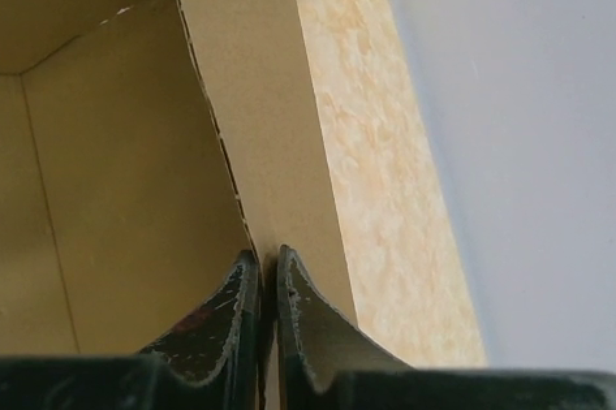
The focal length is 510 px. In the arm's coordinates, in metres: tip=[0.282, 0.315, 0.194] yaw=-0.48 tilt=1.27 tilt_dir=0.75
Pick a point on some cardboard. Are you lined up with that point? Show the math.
Cardboard: pixel (95, 129)
Going straight down, the gripper lands at: (27, 286)
Error right in the image ≈ 0.001 m
Error up in the image ≈ 0.073 m
Image right, in the arm's axes = (cos(yaw), sin(yaw)) = (cos(-0.48), sin(-0.48)) = (0.887, -0.462)
Image up, in the arm's axes = (-sin(yaw), cos(yaw)) = (0.462, 0.887)
Move = error right · image right + error up · image up = 0.001 · (0.887, -0.462) + 0.073 · (0.462, 0.887) = (0.035, 0.064) m
Goal = tip + move = (0.282, 0.315) + (0.035, 0.064) = (0.317, 0.379) m
Length of the move = √(0.035² + 0.064²) = 0.073 m
Lined up (within 0.02 m)? 0.073 ≥ 0.02, so no
